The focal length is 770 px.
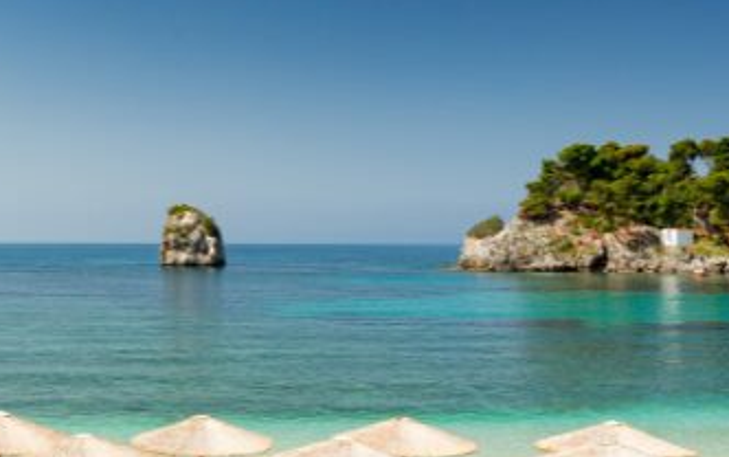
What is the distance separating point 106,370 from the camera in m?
29.5

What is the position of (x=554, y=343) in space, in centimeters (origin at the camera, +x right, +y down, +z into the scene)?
(890, 581, 4065)

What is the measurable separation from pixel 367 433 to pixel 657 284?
79.6 m

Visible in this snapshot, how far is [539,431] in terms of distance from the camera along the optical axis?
22.0 m

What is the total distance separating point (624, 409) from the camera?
2568 cm

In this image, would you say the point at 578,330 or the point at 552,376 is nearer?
the point at 552,376

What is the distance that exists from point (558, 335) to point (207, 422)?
1392 inches

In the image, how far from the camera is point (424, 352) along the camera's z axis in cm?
3731

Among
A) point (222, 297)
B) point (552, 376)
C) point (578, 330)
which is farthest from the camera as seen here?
point (222, 297)

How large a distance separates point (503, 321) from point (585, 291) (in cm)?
2816

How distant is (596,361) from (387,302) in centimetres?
3207

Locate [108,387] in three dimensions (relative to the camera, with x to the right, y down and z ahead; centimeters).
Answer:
(-912, 571, 2597)

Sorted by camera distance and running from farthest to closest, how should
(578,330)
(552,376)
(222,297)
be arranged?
1. (222,297)
2. (578,330)
3. (552,376)

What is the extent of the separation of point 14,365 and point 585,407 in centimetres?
2137

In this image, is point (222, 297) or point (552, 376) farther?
point (222, 297)

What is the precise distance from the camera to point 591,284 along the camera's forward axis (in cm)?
8507

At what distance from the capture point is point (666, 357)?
37.0 m

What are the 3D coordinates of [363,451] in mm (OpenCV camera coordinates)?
(-84, 2699, 9379)

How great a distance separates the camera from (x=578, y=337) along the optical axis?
43453 millimetres

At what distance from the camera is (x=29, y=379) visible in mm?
26870

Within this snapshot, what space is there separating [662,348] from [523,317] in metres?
13.8

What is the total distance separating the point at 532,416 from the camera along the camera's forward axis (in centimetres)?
2406
